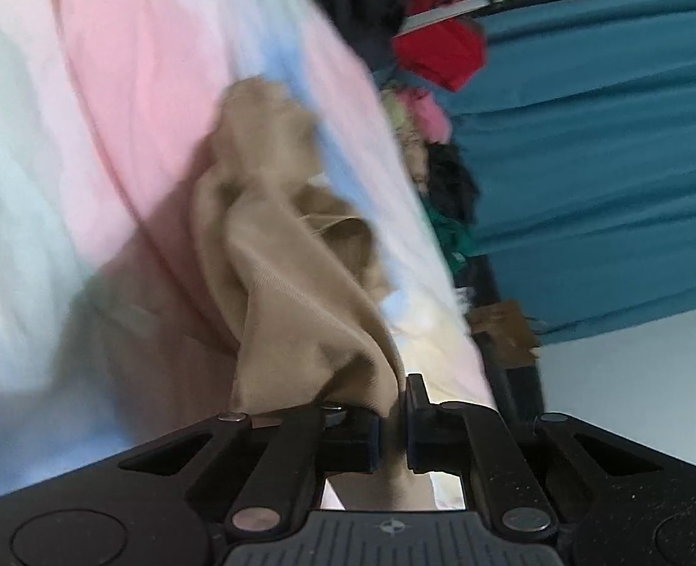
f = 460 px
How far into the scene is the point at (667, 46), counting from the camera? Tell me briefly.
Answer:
Roughly 1.27 metres.
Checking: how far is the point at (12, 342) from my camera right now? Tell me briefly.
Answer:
Close to 0.16 metres.
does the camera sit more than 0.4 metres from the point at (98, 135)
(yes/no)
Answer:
No
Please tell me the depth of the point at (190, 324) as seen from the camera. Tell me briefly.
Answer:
About 0.25 metres.
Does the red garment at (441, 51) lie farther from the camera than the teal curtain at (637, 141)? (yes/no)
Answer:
No
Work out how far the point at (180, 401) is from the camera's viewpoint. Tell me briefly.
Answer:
I'd say 0.23 metres.
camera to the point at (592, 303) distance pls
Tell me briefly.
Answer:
Maybe 2.06 metres.
